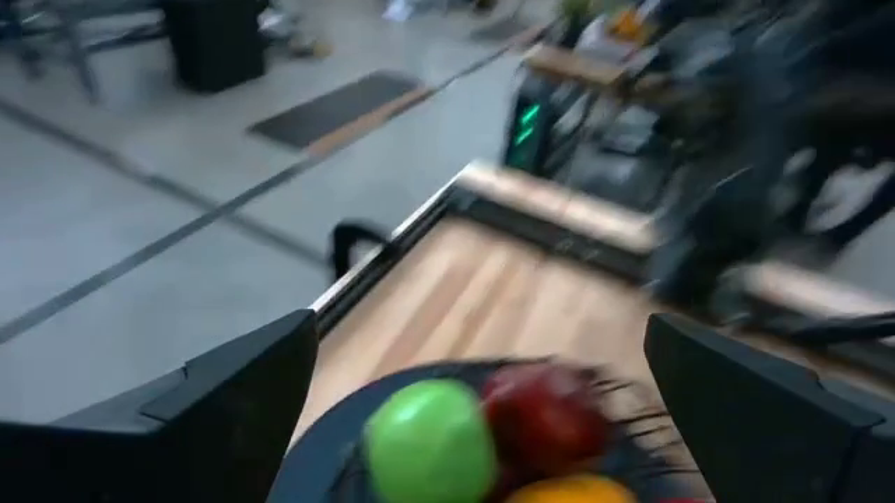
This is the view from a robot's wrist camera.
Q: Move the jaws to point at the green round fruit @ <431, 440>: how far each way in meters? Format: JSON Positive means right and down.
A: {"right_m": -0.022, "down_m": 0.138}
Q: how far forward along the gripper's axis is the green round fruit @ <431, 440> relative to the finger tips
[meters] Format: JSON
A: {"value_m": 0.115}
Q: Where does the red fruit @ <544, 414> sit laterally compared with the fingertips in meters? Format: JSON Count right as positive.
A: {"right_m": 0.050}
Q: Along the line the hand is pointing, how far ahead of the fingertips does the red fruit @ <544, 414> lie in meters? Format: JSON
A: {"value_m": 0.142}
